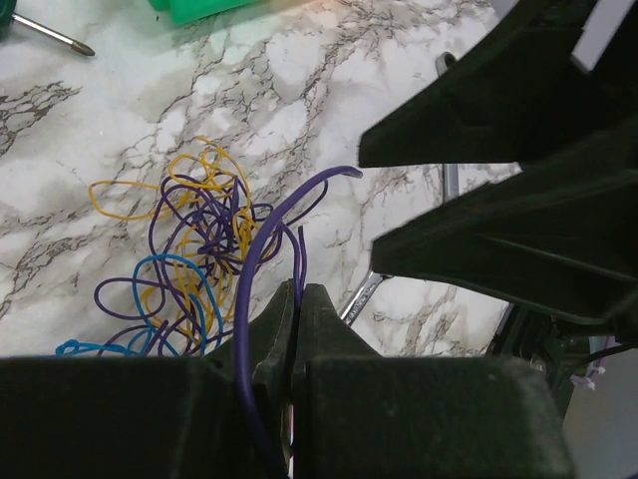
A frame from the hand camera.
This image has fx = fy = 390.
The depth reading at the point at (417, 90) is 0.41 m.
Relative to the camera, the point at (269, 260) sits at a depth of 0.28 m.
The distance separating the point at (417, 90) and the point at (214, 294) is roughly 0.31 m.
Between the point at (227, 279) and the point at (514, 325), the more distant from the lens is the point at (514, 325).
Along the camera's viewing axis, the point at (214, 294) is 0.25 m out.
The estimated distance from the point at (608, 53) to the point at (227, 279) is 0.22 m.
